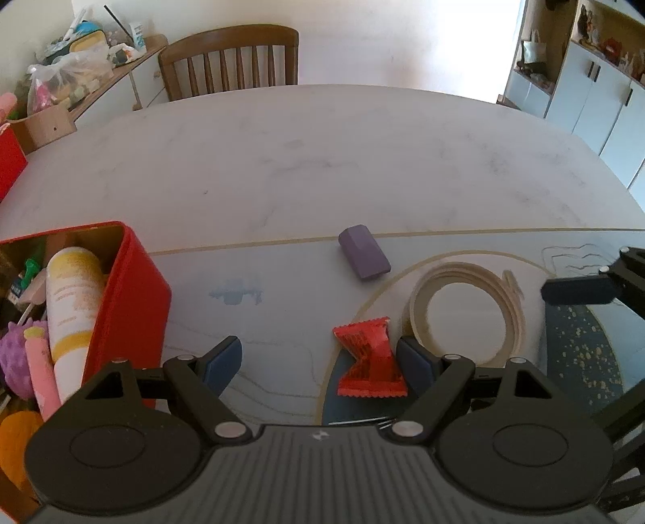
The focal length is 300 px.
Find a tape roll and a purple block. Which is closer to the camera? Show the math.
Tape roll: pixel (504, 292), depth ≈ 16.3 cm
Purple block: pixel (361, 250), depth ≈ 19.4 cm
Comparison: 16.3 < 19.4
Closer: tape roll
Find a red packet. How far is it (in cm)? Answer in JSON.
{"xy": [375, 375], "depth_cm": 13.9}
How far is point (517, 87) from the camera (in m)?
1.917
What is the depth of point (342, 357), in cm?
16.6
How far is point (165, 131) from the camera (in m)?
0.321
